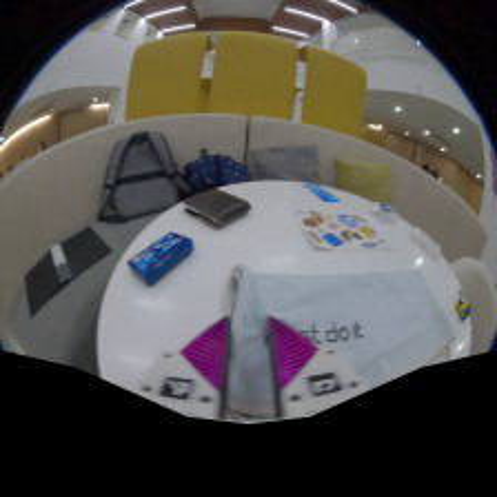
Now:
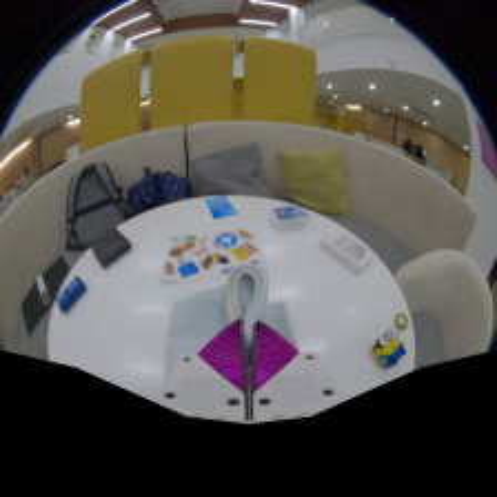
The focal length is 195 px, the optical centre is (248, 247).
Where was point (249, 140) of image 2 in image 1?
[309, 143]
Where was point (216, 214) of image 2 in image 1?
[324, 197]
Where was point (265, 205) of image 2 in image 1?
[356, 199]
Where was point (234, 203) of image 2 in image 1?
[331, 192]
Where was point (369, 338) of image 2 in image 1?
[453, 302]
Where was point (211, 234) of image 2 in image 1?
[333, 213]
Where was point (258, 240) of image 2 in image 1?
[372, 225]
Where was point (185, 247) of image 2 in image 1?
[316, 220]
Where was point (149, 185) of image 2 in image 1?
[212, 165]
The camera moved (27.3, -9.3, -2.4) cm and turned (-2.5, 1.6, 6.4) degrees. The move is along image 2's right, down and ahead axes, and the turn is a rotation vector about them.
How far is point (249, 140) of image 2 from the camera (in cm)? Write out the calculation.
Same point in image 1: (309, 143)
Lens distortion: too large to triangulate
Estimated depth ≈ 107.0 cm
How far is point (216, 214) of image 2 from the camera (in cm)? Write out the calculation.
Same point in image 1: (324, 197)
Lens distortion: too large to triangulate
Estimated depth ≈ 54.3 cm
